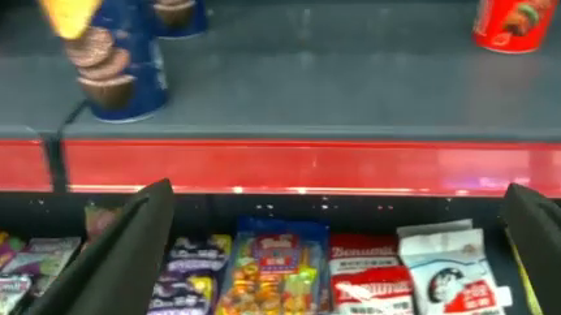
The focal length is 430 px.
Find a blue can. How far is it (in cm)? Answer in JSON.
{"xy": [96, 13], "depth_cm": 28.1}
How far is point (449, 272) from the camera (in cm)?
67.4
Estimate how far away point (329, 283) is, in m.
0.690
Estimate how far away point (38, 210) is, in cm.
81.6
